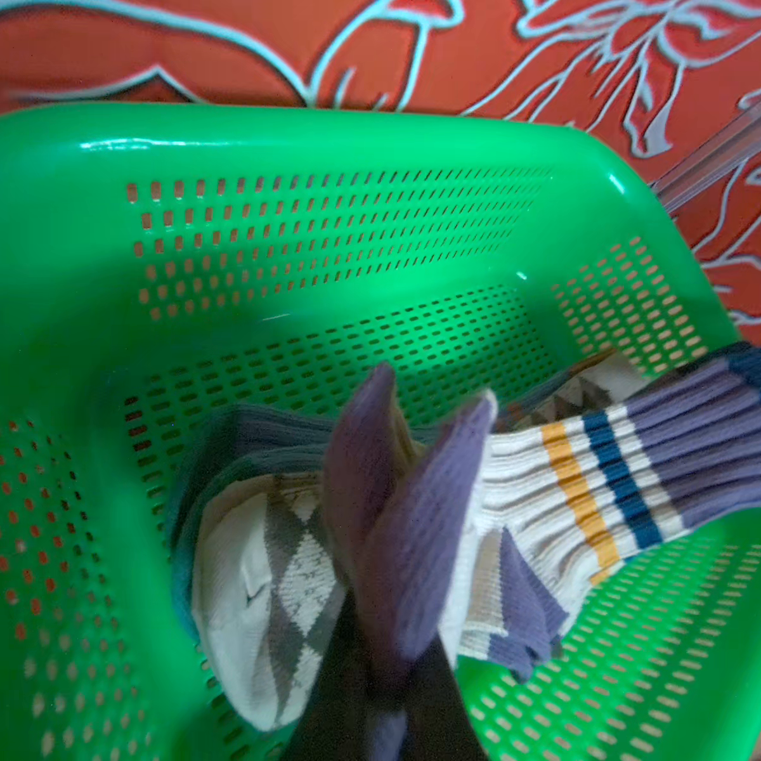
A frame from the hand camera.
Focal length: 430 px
Q: If the photo were flipped vertically, which side would the blue ribbed sock located at (245, 442) be on, left or right?
A: Left
Q: If the arm reached for the image centre instead of the blue ribbed sock located at (245, 442), which way would it be off from the blue ribbed sock located at (245, 442), left or right?
A: Right
